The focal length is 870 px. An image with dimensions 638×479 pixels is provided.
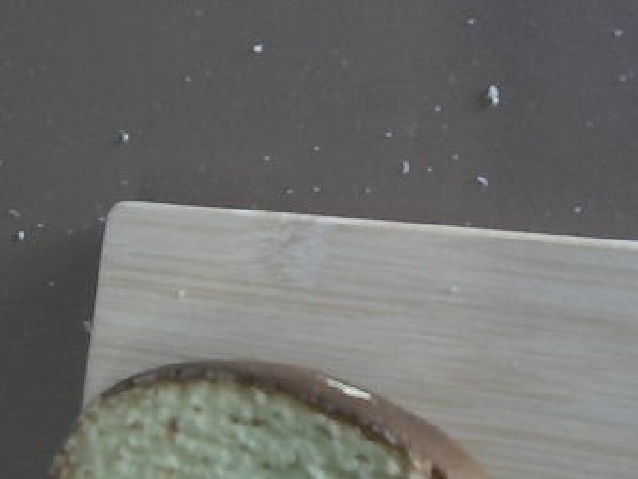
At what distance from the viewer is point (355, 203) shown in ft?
0.704

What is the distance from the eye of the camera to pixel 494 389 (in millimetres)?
182

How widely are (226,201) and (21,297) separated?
0.219 ft

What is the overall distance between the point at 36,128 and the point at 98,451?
109 mm

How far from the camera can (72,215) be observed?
0.800 feet

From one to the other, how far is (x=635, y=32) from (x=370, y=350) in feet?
0.308

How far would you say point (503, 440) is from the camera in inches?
7.11

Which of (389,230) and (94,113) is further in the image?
(94,113)

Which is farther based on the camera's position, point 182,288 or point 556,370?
point 182,288

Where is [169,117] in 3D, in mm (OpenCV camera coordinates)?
(-40, -33, 236)

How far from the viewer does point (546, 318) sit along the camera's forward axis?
18.0cm

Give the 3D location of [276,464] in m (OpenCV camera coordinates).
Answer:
(-0.008, 0.043, 0.164)

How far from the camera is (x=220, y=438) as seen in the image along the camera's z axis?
16.9 cm

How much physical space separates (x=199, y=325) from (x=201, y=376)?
0.115ft

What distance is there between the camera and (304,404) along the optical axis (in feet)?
0.536

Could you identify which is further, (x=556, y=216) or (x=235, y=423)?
(x=556, y=216)

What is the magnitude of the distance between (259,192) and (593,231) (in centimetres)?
8.4

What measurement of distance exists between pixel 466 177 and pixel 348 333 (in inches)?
1.85

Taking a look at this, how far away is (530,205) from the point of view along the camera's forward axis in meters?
0.199

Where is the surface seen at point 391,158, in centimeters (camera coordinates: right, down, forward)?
(1.8, -2.0, 21.3)

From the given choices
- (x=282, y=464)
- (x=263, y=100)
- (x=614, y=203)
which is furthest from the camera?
(x=263, y=100)

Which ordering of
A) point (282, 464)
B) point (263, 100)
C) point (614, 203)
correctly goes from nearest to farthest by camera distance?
point (282, 464)
point (614, 203)
point (263, 100)

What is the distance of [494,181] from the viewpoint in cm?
20.3
